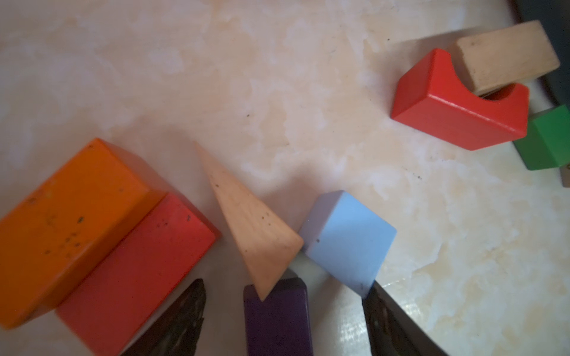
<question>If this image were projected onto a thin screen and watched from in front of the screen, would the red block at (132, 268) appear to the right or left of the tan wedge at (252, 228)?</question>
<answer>left</answer>
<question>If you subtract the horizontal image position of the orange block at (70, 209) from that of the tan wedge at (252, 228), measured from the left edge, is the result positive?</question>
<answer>yes</answer>
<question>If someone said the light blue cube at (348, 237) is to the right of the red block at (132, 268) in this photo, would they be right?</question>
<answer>yes</answer>
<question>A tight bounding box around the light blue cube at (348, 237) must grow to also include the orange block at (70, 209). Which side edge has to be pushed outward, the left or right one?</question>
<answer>left</answer>
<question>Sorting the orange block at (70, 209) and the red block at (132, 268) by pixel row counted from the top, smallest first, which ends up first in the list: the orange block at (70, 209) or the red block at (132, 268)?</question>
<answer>the orange block</answer>
